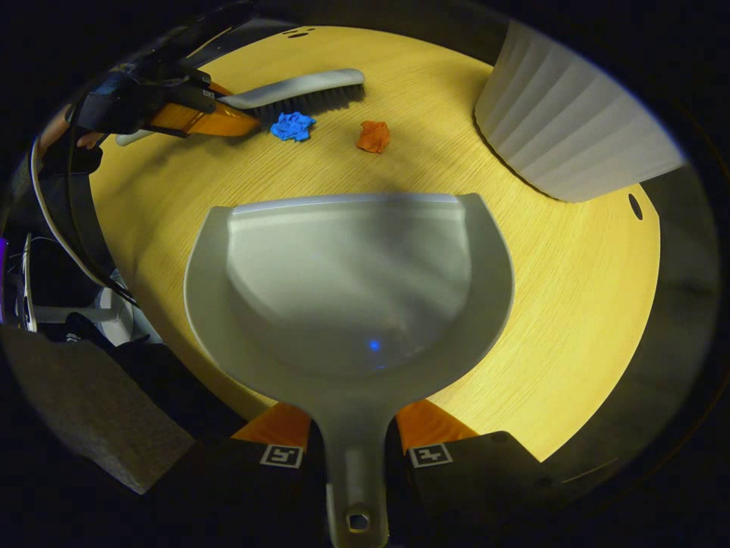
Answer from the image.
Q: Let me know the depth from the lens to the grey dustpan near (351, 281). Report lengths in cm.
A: It's about 16.4 centimeters away.
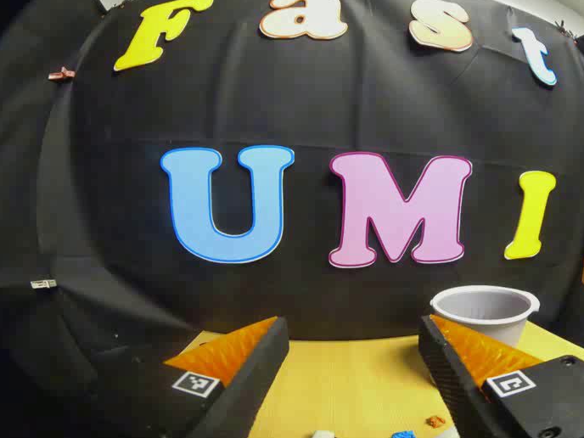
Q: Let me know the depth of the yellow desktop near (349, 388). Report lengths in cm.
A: It's about 52.6 centimeters away.
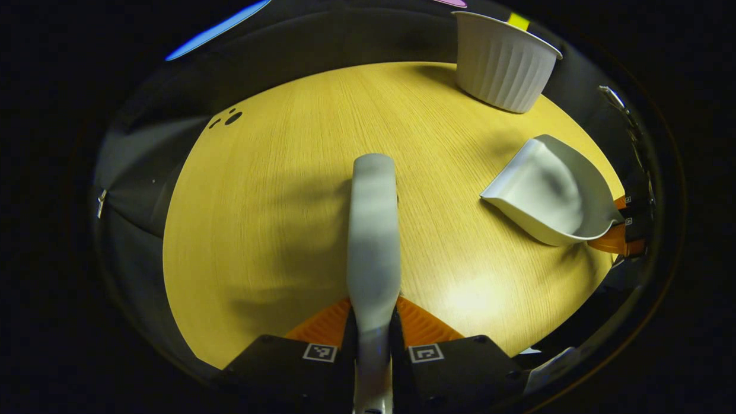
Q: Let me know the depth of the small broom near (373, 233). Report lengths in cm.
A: It's about 11.9 centimeters away.
